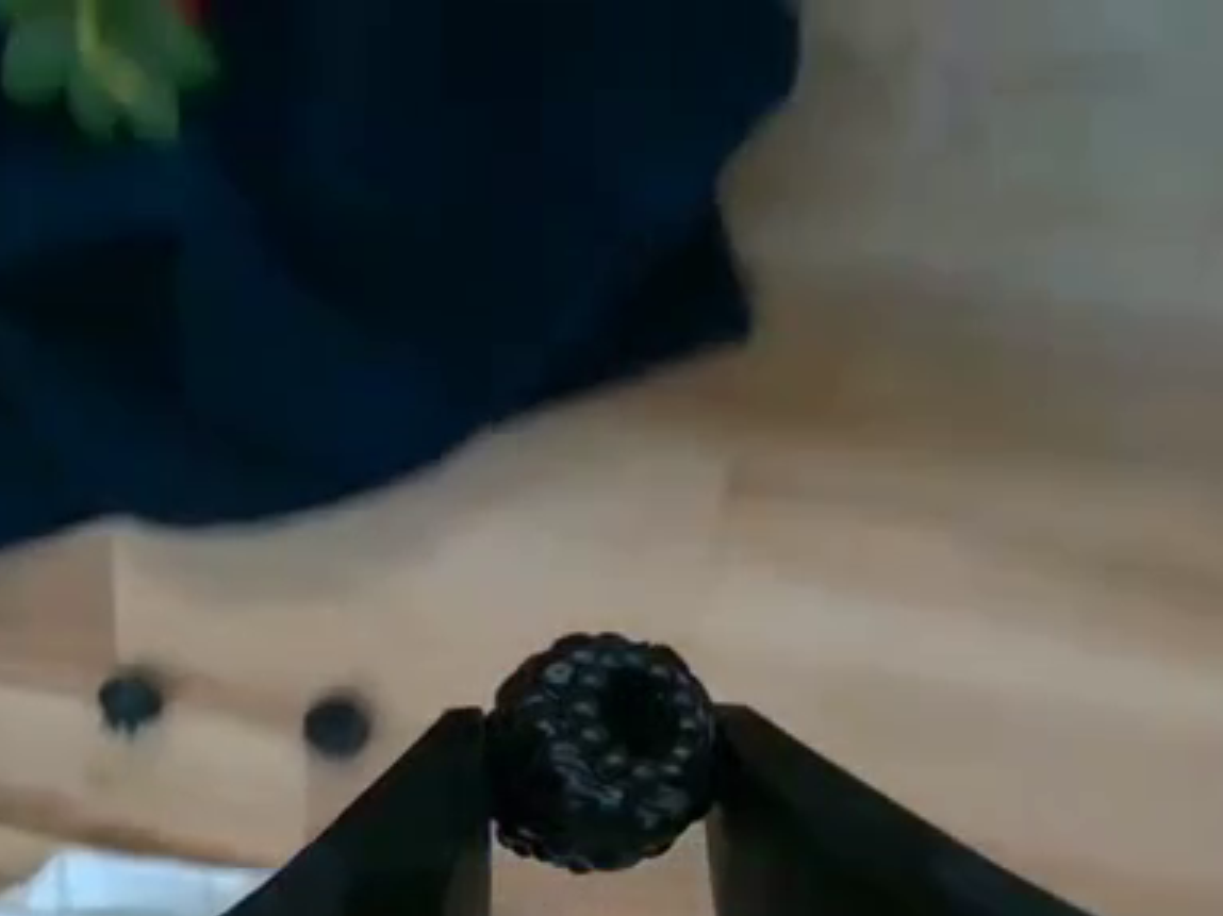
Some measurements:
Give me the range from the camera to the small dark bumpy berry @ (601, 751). 9.4 cm.
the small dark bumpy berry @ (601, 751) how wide That'd be about 2.1 cm.
